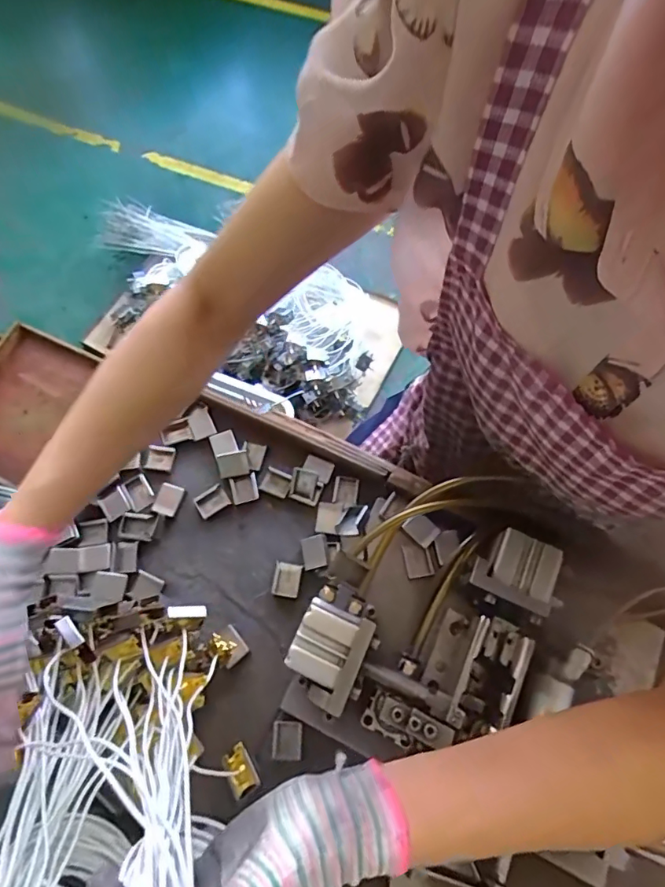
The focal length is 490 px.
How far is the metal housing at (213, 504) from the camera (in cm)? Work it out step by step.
Edges: (197, 511), (226, 492)
True size ≈ 3.7 cm
Apparent size = √((226 - 197)² + (511 - 492)²) = 35 px
Depth = focal length × true size / apparent size = 490 × 3.7 / 35 = 51.8 cm
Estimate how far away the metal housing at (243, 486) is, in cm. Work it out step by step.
Edges: (241, 477), (247, 503)
True size ≈ 2.9 cm
Apparent size = √((247 - 241)² + (503 - 477)²) = 27 px
Depth = focal length × true size / apparent size = 490 × 2.9 / 27 = 52.6 cm
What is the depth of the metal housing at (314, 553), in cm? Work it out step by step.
Edges: (314, 535), (314, 570)
True size ≈ 3.6 cm
Apparent size = 570 - 535 = 35 px
Depth = focal length × true size / apparent size = 490 × 3.6 / 35 = 50.4 cm
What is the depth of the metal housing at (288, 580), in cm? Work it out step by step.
Edges: (290, 563), (283, 598)
True size ≈ 3.6 cm
Apparent size = √((290 - 283)² + (598 - 563)²) = 36 px
Depth = focal length × true size / apparent size = 490 × 3.6 / 36 = 49.0 cm
